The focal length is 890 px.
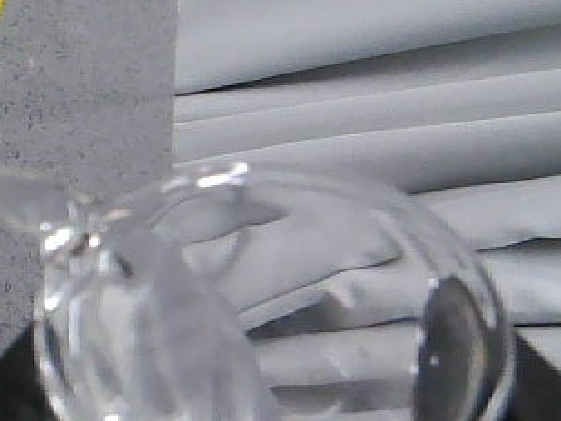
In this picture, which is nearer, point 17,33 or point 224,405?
point 224,405

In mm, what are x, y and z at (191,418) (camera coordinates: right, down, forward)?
(-10, 24, 108)

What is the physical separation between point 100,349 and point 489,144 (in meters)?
0.510

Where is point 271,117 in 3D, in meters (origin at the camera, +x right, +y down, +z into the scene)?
(-0.007, -0.068, 0.646)

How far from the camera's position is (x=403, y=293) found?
0.173m

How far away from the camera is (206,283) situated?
115mm

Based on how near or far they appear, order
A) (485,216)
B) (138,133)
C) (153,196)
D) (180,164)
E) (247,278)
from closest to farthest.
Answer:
(153,196) < (247,278) < (485,216) < (138,133) < (180,164)

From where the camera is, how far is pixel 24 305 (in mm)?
465

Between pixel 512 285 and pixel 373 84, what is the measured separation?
18.6 cm

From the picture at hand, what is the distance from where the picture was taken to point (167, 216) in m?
0.109

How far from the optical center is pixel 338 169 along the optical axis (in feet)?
2.006

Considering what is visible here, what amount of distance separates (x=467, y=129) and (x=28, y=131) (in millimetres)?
282

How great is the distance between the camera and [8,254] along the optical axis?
0.452 meters

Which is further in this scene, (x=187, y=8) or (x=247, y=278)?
(x=187, y=8)

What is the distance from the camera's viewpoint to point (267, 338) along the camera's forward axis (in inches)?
5.56

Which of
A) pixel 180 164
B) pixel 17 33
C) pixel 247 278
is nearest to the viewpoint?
pixel 247 278

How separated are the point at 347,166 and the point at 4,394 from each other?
530 mm

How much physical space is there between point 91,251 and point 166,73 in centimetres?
57.7

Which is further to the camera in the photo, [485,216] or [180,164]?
[180,164]

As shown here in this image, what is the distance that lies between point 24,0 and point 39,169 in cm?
9.3

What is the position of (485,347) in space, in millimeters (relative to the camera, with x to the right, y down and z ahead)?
(22, 15, 98)

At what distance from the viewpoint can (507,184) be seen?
58.4 centimetres

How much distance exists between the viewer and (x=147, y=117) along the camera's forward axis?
0.624 meters
